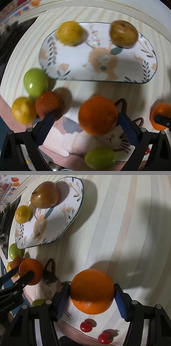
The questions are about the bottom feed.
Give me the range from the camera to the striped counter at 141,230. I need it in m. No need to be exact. 0.10 meters.
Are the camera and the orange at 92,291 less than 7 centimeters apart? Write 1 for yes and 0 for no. 0
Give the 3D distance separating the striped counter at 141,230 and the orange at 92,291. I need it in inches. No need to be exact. 4 inches.
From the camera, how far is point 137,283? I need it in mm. 108 millimeters.
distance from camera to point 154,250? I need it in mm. 94 millimeters.
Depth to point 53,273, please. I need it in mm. 178 millimeters.
